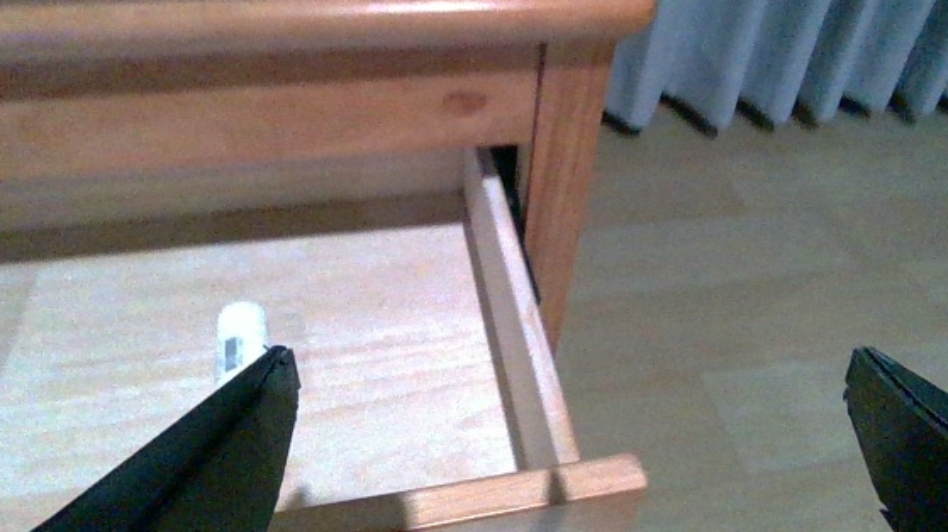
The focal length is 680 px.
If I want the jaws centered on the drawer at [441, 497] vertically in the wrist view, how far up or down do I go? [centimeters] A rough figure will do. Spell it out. thirteen centimetres down
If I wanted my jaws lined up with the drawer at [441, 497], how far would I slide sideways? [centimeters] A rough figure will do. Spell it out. three centimetres to the left
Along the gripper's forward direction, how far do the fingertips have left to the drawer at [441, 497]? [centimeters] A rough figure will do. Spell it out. eight centimetres
